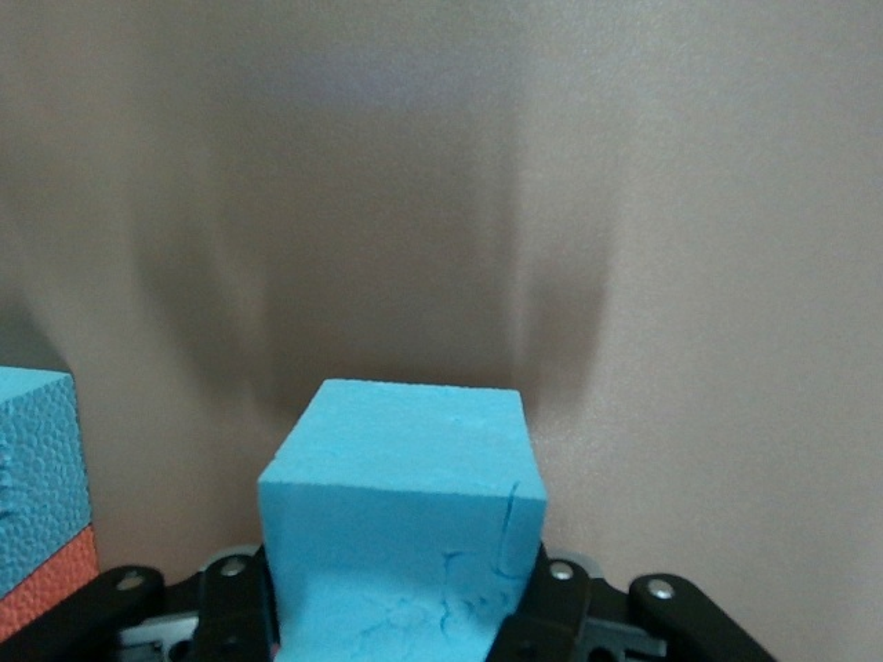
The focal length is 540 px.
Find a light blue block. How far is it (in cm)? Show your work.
Position in the image: (403, 495)
Edge pixels: (262, 521), (541, 521)
Apparent span = 541 − 262 = 279 px
True span ≈ 5.7 cm
Distance = focal length × true span / apparent span = 540 × 5.7 / 279 = 11.0 cm
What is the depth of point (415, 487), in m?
0.108
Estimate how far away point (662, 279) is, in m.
0.159
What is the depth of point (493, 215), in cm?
15.7
